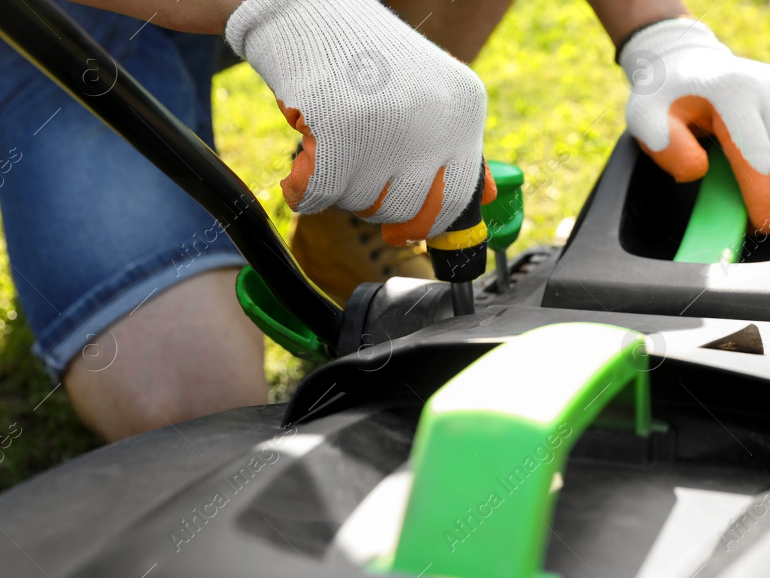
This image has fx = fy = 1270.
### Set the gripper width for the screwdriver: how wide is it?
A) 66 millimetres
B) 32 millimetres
B

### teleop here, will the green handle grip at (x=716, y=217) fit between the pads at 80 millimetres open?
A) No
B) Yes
B

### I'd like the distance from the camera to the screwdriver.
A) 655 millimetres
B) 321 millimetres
A

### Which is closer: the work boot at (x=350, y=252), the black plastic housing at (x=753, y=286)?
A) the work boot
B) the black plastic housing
B

